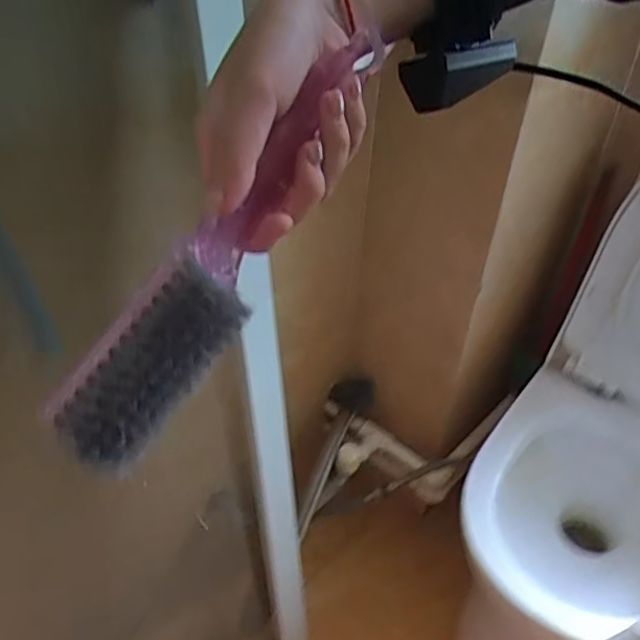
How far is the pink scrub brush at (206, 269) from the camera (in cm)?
28.8
